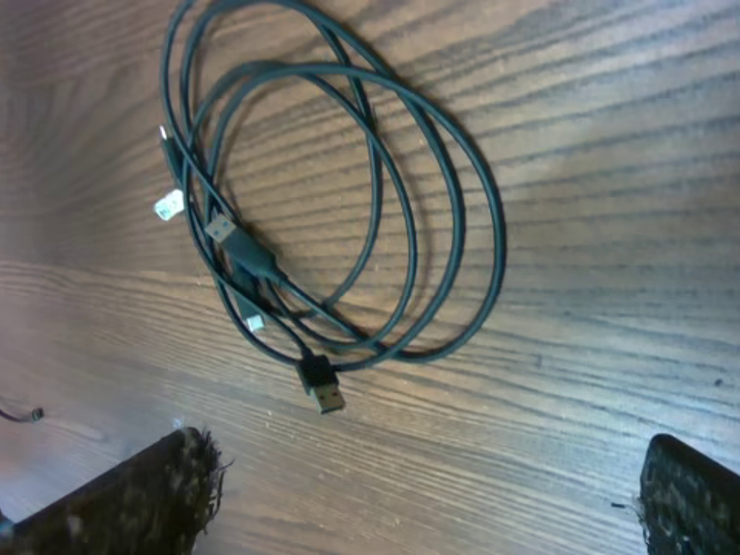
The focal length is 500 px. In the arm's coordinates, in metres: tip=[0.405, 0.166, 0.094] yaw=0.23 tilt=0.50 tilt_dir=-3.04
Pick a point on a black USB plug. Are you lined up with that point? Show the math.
Black USB plug: pixel (318, 372)
Where the gripper would land: (572, 284)
Offset right in the image ≈ -0.115 m
Offset up in the image ≈ -0.066 m
Image right, in the arm's axes = (cos(yaw), sin(yaw)) = (cos(0.23), sin(0.23)) = (0.974, 0.228)
Image up, in the arm's axes = (-sin(yaw), cos(yaw)) = (-0.228, 0.974)
Move = offset right × image right + offset up × image up = -0.115 × (0.974, 0.228) + (-0.066) × (-0.228, 0.974) = (-0.097, -0.091) m
Target = tip + move = (0.405, 0.166) + (-0.097, -0.091) = (0.308, 0.075) m
Length of the move = √((-0.097)² + (-0.091)²) = 0.133 m
Lined up (within 0.02 m)? 0.133 ≥ 0.02, so no
